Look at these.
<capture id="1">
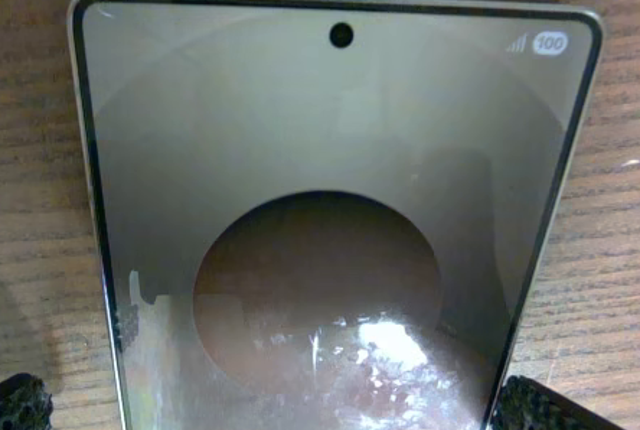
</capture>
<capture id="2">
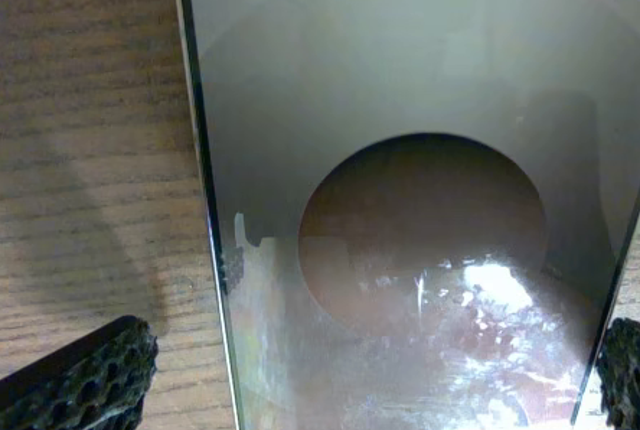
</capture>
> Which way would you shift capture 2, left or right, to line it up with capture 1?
left
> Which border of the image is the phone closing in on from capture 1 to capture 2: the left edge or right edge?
right edge
